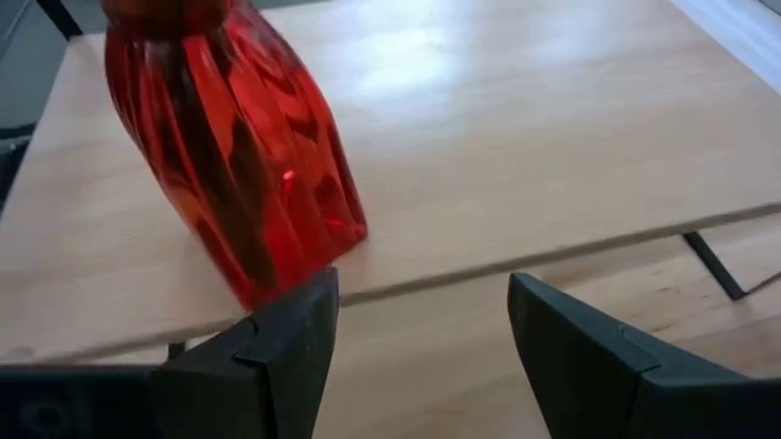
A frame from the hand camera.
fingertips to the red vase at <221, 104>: 7.6 cm
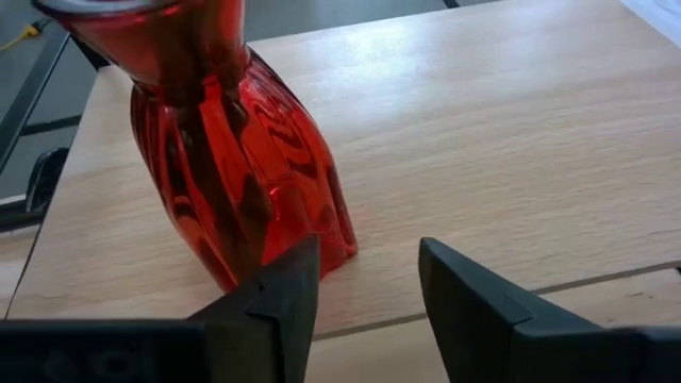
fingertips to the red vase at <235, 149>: 5.3 cm
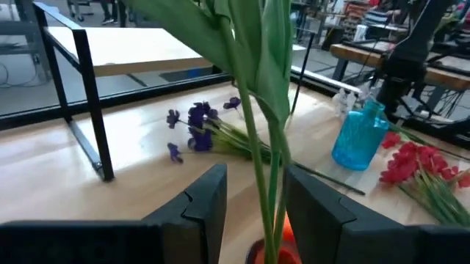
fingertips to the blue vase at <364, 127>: 32.7 cm
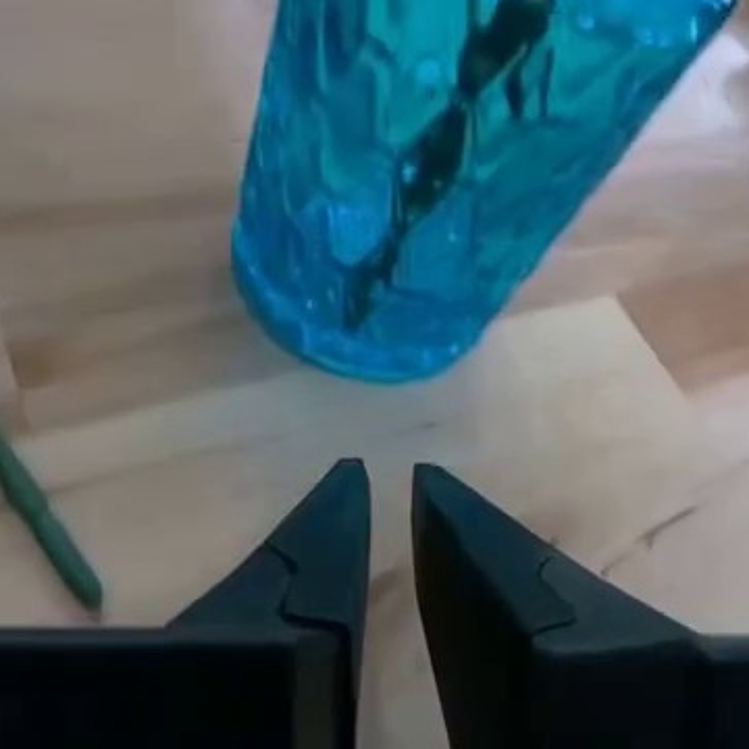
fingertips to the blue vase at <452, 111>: 5.9 cm
